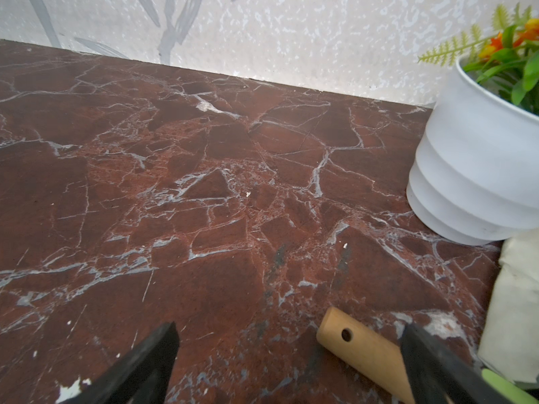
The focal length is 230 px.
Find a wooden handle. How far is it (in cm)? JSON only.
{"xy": [358, 345], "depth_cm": 13.3}
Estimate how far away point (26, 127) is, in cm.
25.4
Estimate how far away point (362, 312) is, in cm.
16.5
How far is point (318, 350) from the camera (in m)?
0.15
